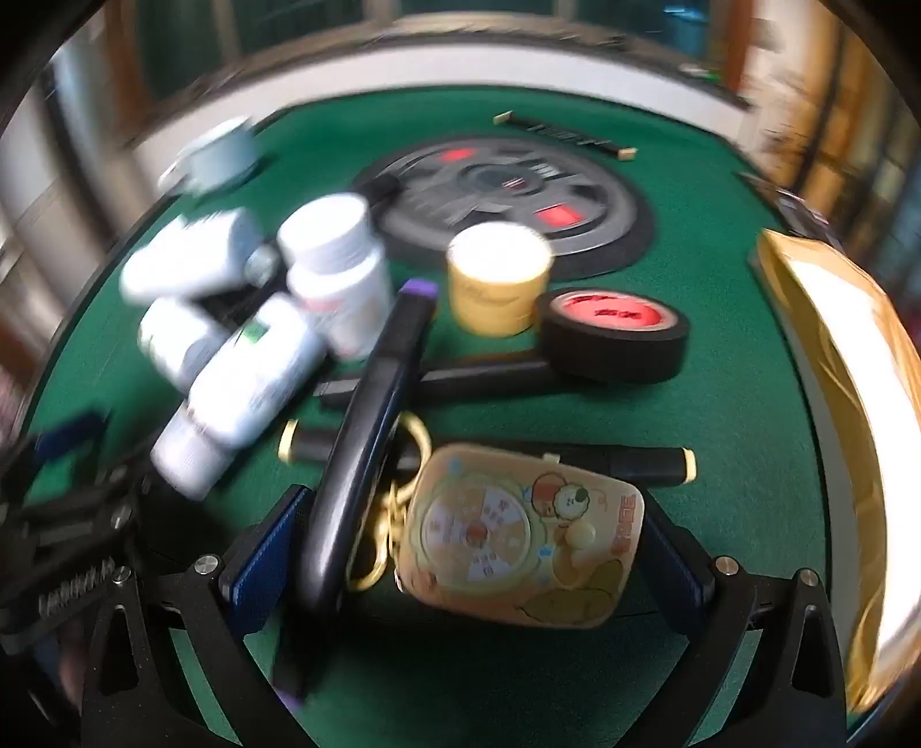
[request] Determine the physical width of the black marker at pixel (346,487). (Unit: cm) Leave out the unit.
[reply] 1.7
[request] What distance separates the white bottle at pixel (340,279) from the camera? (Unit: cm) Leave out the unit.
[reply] 12.4
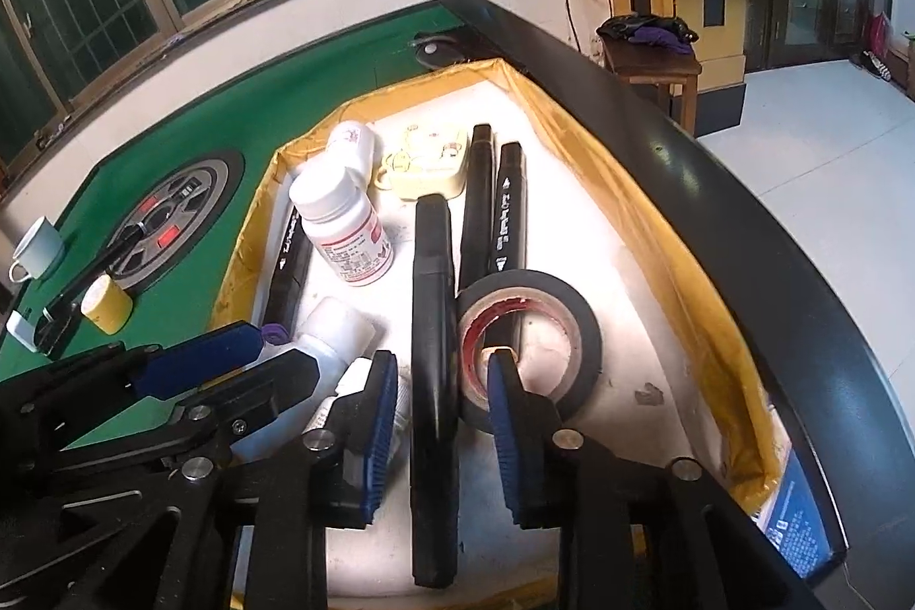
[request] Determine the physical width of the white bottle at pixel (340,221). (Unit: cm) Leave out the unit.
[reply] 3.4
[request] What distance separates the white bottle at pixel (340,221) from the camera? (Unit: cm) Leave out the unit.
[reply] 18.6
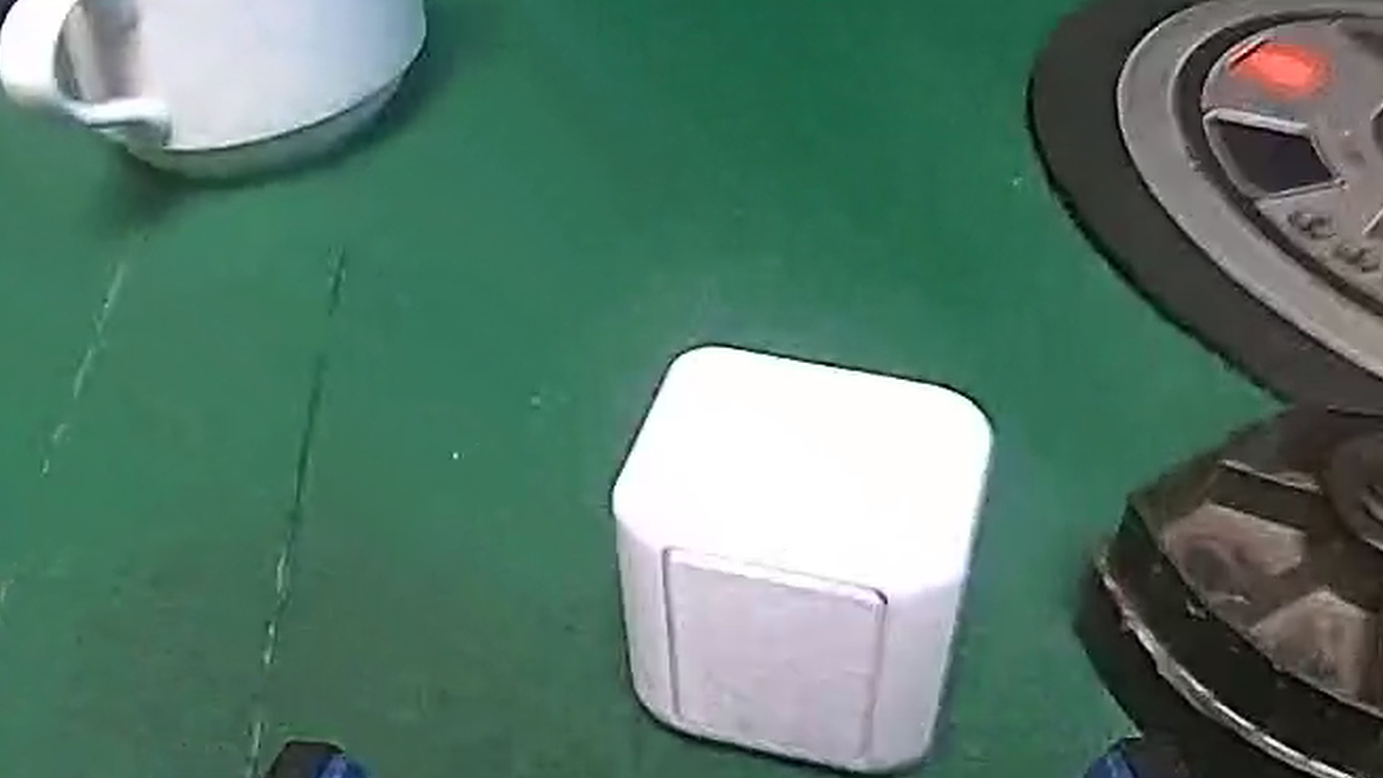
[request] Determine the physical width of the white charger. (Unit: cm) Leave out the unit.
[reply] 3.6
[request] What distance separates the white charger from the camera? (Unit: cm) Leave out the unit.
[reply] 13.3
